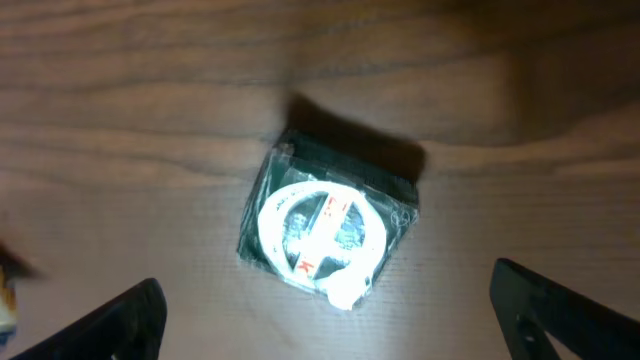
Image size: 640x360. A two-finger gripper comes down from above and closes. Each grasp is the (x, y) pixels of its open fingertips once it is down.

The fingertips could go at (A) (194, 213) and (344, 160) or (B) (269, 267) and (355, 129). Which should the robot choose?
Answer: B

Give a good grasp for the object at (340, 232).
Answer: [[237, 176], [407, 253]]

